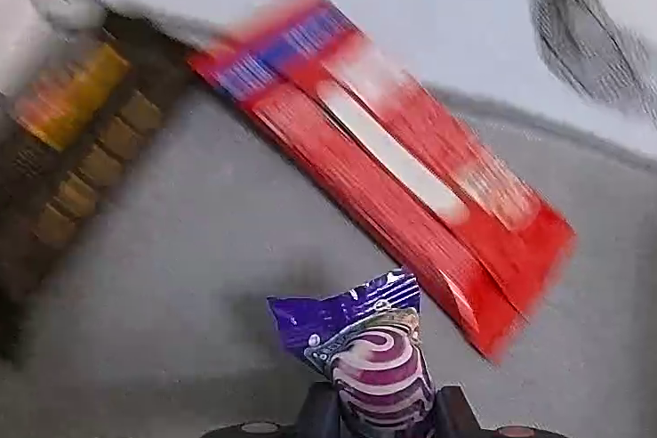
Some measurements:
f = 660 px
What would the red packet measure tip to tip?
14.8 centimetres.
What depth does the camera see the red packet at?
22.6 centimetres.
